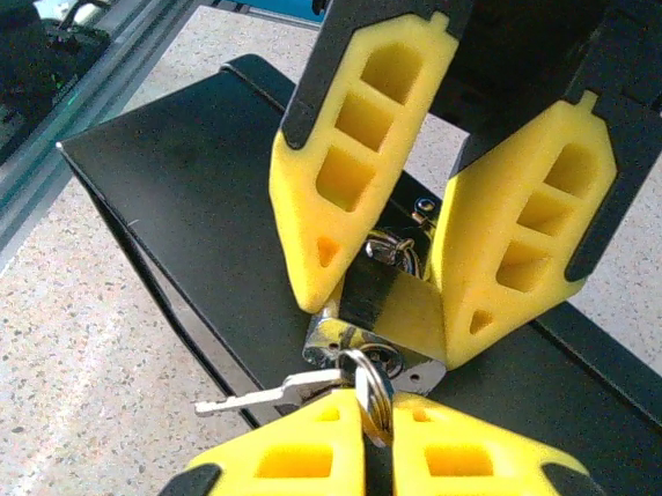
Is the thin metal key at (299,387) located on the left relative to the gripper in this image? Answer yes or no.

Yes

